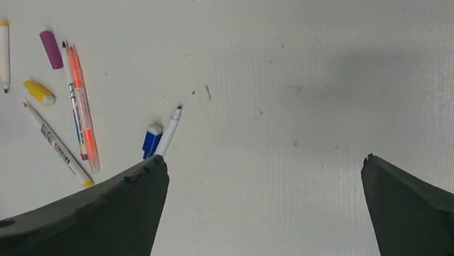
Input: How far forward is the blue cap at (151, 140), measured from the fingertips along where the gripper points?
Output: 4.9 inches
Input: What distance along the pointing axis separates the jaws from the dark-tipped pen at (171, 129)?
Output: 5.2 inches
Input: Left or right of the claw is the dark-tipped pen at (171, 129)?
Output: left
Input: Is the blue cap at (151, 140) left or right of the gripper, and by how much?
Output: left 4.7 inches
